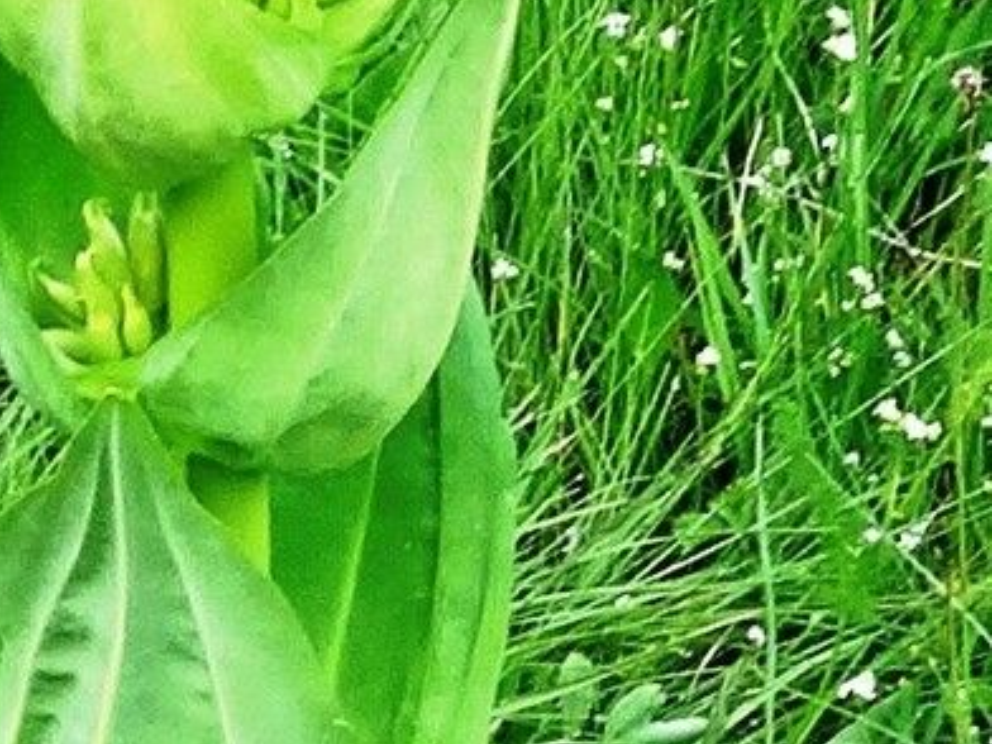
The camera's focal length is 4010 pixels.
[request] Find the distance between the large broad leaf at <413, 603> and the camera.
a) 51.3 inches b) 98.6 inches c) 26.7 inches d) 189.4 inches
[reply] a
[request] Quick one: depth of the flower bud at <148, 251>?
a) 27.4 inches b) 45.3 inches
[reply] b
[request] Please report the distance between the lens and point <373, 380>.
a) 44.6 inches b) 9.8 inches c) 4.6 inches d) 20.9 inches
[reply] a
[request] How far are the large broad leaf at <413, 603> and the flower bud at <148, 251> from each other?
a) 8.2 inches b) 26.5 inches c) 12.1 inches d) 17.9 inches
[reply] a
